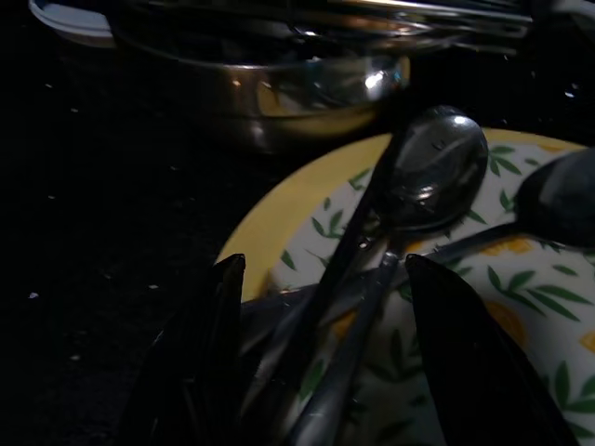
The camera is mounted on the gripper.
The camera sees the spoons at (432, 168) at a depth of 0.148 m.
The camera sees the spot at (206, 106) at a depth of 0.167 m.
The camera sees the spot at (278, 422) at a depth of 0.103 m.
